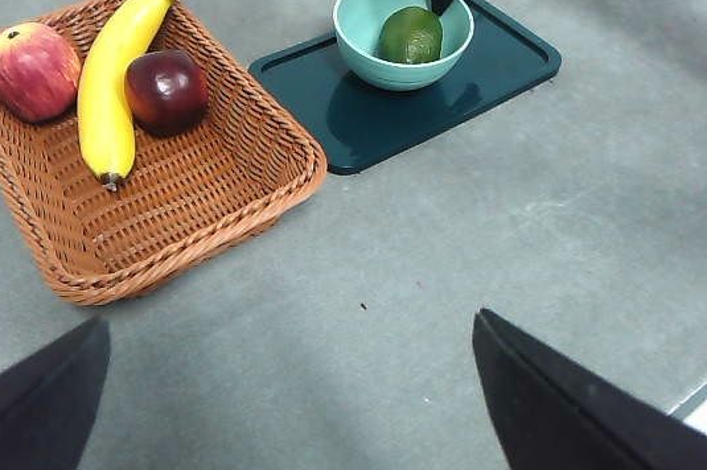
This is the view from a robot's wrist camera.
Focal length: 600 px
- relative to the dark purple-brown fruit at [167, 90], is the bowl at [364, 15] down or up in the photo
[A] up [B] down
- A
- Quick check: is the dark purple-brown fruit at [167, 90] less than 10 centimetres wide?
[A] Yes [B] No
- A
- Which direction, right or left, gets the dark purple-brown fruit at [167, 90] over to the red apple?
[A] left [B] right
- A
